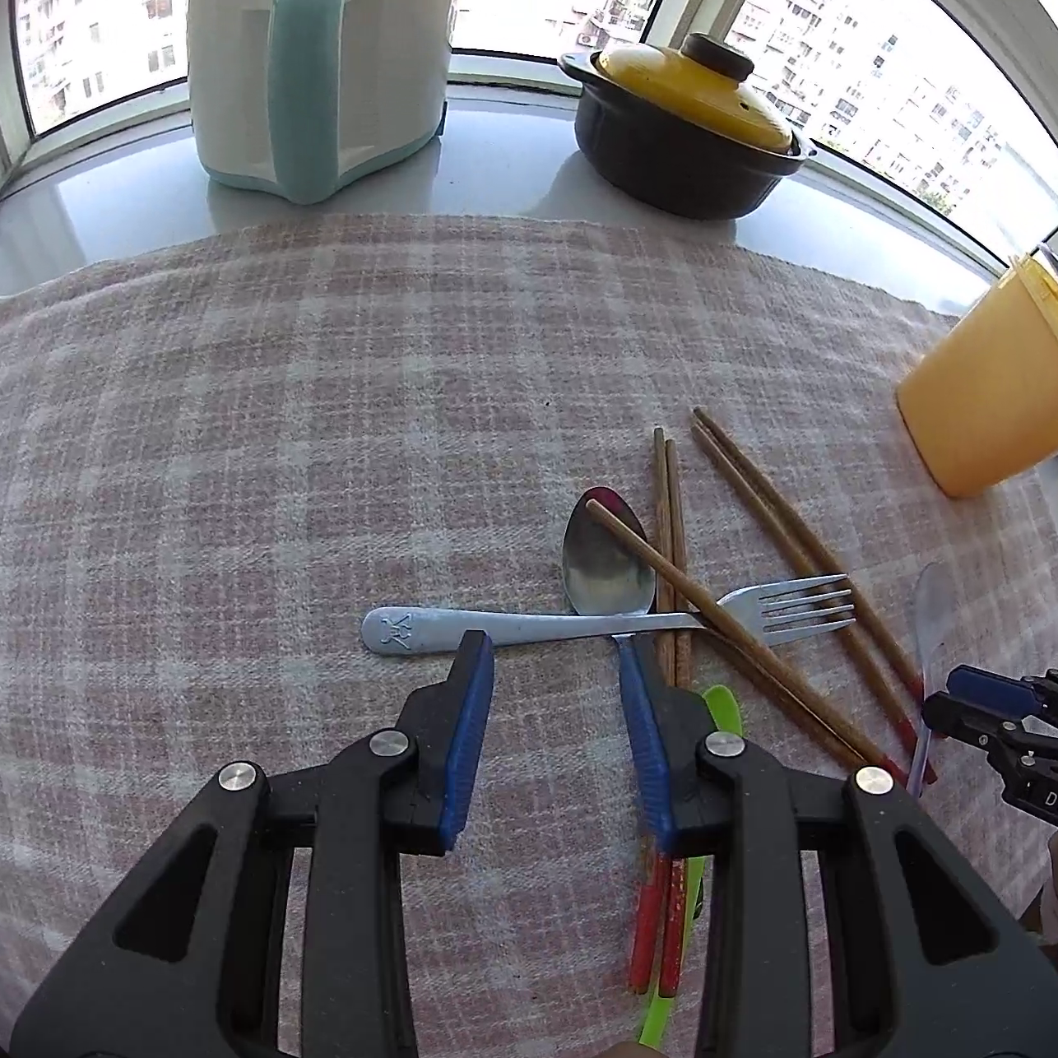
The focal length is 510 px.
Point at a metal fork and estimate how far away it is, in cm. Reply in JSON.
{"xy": [551, 628], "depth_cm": 16.9}
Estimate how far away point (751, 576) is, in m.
0.198
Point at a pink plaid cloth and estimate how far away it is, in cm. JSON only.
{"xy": [222, 461], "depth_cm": 16.1}
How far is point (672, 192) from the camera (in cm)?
27.2
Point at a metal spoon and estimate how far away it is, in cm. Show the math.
Position in the image: (606, 568)
Opposite edges: (603, 487), (612, 614)
Apparent size = sqrt((612 - 603)^2 + (614 - 487)^2) = 127 px
Physical size ≈ 4.5 cm
Distance from the camera = focal length * physical size / apparent size = 510 * 4.5 / 127 = 18.1 cm
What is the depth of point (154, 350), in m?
0.168
